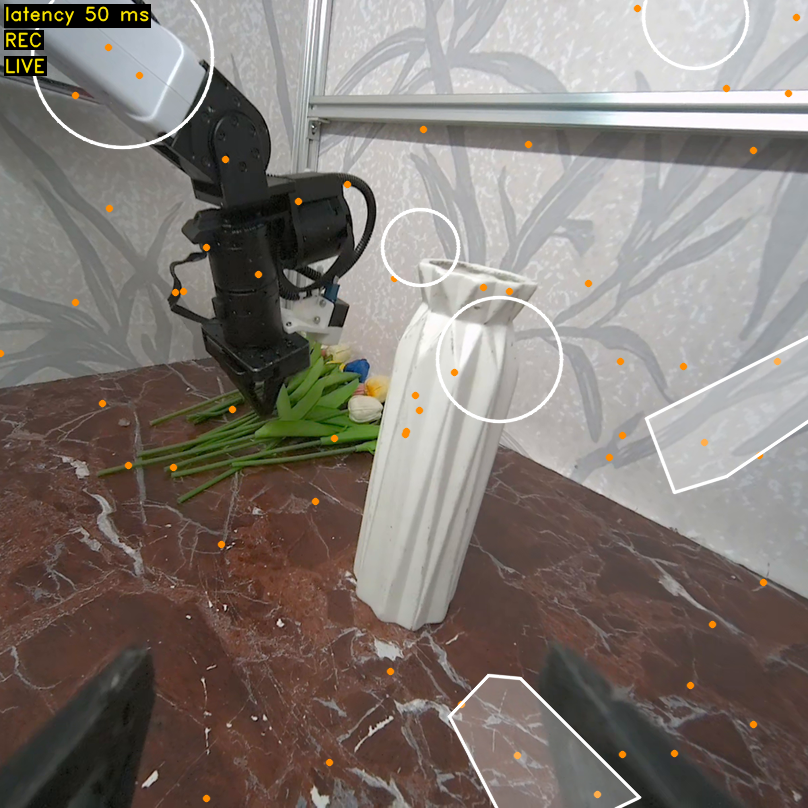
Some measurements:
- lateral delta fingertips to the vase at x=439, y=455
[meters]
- Just about 0.065 m right.
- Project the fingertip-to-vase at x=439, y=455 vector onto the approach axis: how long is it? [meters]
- Close to 0.184 m.
